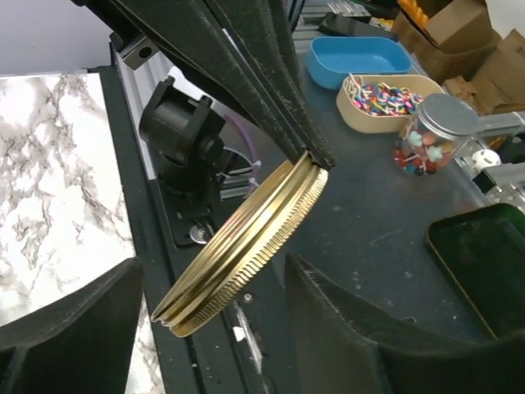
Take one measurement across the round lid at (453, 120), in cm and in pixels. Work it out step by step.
Actual size ≈ 7.9 cm
Endpoints: (426, 98), (470, 134)
Size in the image = √((470 − 426)² + (134 − 98)²) = 57 px
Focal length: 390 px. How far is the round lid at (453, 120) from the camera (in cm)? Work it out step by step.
Depth = focal length × actual size / size in the image = 390 × 7.9 / 57 = 54.1 cm
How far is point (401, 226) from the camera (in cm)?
55.3
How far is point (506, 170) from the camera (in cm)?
62.0
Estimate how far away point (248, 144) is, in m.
0.593
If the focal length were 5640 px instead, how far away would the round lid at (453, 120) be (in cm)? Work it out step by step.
Depth = focal length × actual size / size in the image = 5640 × 7.9 / 57 = 781.7 cm
